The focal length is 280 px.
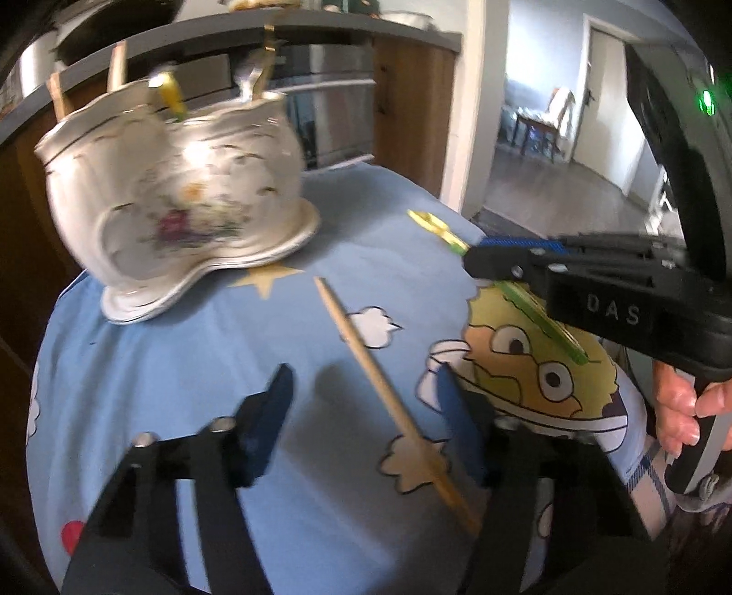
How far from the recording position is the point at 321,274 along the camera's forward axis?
0.634 ft

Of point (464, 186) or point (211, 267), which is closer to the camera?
point (211, 267)

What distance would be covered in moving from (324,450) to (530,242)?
0.140 meters

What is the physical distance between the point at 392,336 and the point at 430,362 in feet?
0.086

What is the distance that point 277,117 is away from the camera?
13.2 centimetres

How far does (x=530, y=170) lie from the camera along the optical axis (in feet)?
6.334

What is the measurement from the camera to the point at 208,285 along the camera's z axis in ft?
0.597

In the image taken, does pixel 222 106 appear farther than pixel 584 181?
No

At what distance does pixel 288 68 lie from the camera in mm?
418

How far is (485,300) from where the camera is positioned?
0.576 feet

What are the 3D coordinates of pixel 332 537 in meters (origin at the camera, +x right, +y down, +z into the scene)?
(-0.012, 0.097, 0.084)

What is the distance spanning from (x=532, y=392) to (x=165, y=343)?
0.223 metres

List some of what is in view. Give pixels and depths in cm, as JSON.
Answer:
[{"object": "single wooden chopstick", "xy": [389, 394], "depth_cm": 13.1}]

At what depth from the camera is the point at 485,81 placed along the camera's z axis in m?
0.727

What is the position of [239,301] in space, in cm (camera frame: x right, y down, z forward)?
(-8.1, 0.1, 17.6)

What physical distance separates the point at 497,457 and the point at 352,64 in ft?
2.483

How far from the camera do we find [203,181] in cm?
12.4

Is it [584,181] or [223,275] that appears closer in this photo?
[223,275]
